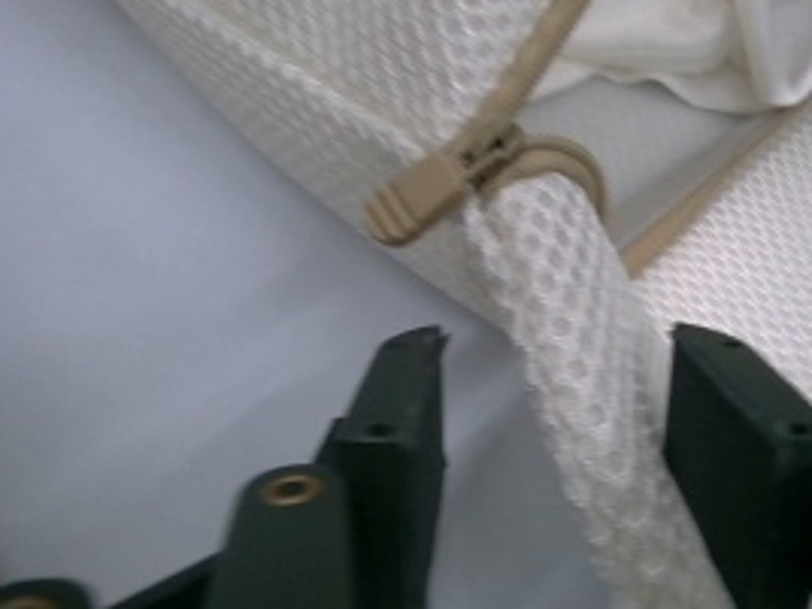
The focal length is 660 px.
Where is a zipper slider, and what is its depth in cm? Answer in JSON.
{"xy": [422, 195], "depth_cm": 8.7}
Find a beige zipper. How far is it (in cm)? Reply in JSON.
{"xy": [489, 153], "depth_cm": 8.9}
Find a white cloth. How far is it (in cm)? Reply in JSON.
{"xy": [716, 37], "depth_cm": 17.6}
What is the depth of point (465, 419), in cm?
13.4
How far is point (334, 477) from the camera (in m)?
0.068
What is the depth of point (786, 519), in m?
0.069
